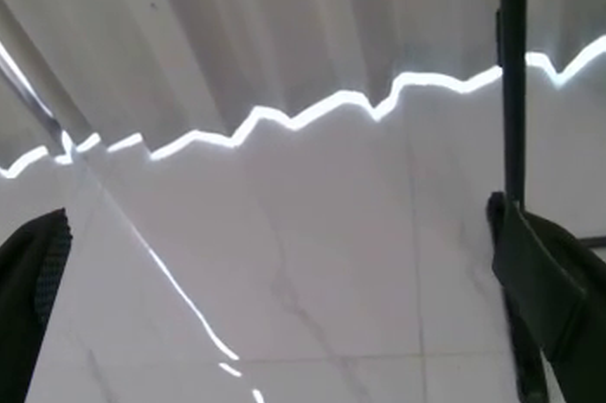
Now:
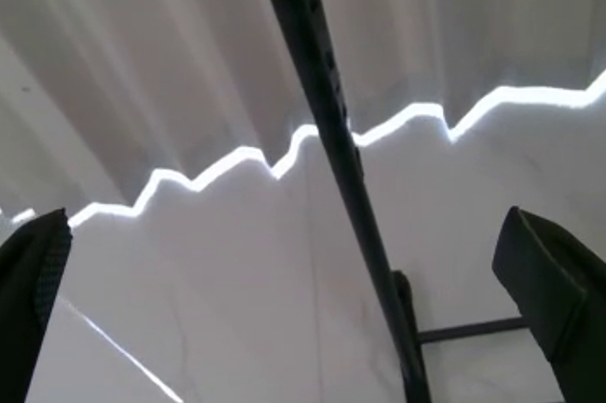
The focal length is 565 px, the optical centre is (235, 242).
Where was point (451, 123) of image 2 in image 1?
[558, 68]
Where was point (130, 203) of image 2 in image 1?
[229, 134]
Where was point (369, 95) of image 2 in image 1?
[479, 41]
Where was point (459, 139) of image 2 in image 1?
[565, 83]
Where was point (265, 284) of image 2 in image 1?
[364, 202]
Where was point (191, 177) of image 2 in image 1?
[291, 115]
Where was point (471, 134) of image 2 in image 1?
[575, 79]
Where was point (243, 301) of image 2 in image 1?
[341, 216]
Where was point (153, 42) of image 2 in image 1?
out of view
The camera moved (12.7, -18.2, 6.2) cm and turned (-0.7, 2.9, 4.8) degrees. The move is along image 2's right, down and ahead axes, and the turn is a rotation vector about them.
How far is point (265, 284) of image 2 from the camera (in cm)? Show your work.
In image 1: (364, 202)
Lens distortion: small
Without the rotation = (364, 202) rotated by (0.7, -2.9, -4.8) degrees = (330, 186)
Parallax in y = 186 - 284 = -98 px
Pixels from centre = 186 - 242 = -56 px
Depth = (focal length * move down - pixels from centre * move ahead) / parallax = (565 * (-18.2) - (-56) * 6.2) / (-98) = (-10283 - (-347.2)) / (-98) = -9935.8 / (-98) = 101.4 cm
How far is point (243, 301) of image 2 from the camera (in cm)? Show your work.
In image 1: (341, 216)
Lens distortion: small
Without the rotation = (341, 216) rotated by (0.7, -2.9, -4.8) degrees = (309, 202)
Parallax in y = 202 - 301 = -99 px
Pixels from centre = 202 - 242 = -40 px
Depth = (focal length * move down - pixels from centre * move ahead) / parallax = (565 * (-18.2) - (-40) * 6.2) / (-99) = (-10283 - (-248)) / (-99) = -10035 / (-99) = 101.4 cm
